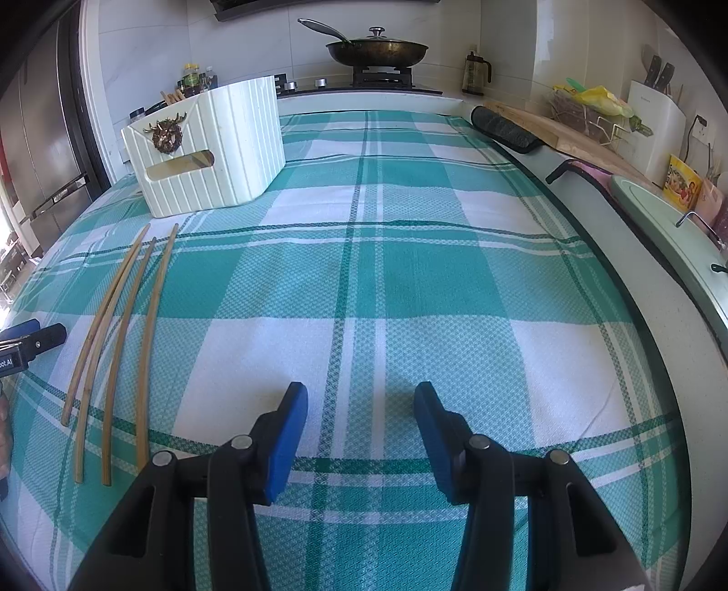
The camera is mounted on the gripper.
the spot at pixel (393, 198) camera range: 23.9 cm.
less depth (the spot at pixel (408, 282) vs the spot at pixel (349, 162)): The spot at pixel (408, 282).
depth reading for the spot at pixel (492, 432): 10.8 cm.
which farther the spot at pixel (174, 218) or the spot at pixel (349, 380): The spot at pixel (174, 218).
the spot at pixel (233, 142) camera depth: 19.7 cm.
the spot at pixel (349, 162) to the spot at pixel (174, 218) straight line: 21.4 cm.
